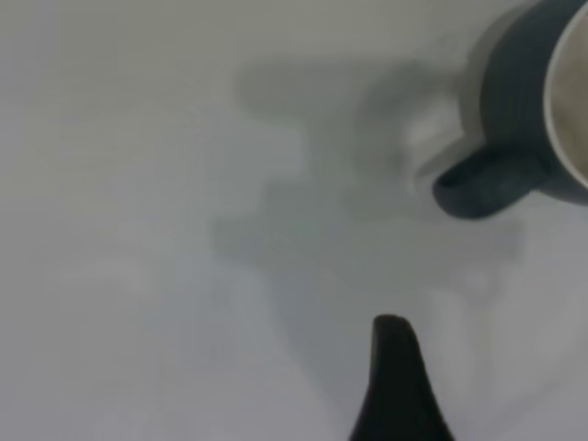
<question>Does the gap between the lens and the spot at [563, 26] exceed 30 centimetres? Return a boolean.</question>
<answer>False</answer>
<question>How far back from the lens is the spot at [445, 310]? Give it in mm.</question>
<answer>Roughly 310 millimetres</answer>
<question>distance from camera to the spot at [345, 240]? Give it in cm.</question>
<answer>Roughly 31 centimetres</answer>
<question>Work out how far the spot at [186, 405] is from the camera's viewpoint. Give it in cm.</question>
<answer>Roughly 34 centimetres</answer>
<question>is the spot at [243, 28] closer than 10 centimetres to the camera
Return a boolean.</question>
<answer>False</answer>
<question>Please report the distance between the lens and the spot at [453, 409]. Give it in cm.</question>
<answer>Roughly 32 centimetres</answer>
